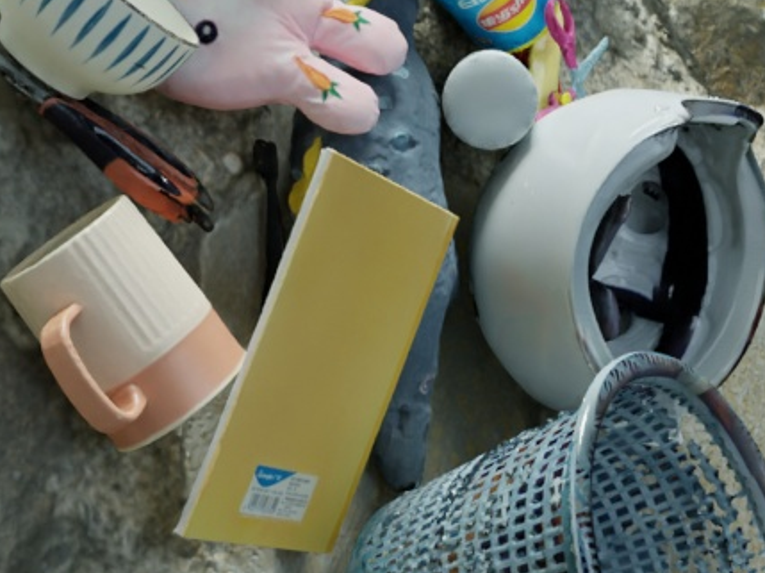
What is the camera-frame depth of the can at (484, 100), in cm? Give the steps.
Edges: (489, 49), (489, 151)
Physical span parallel to the image plane ≈ 6.5 cm
Apparent span = 151 − 49 = 102 px
Focal length ≈ 1640 px
Distance from the camera = focal length × physical span ÷ apparent span = 1640 × 6.5 ÷ 102 = 104.5 cm
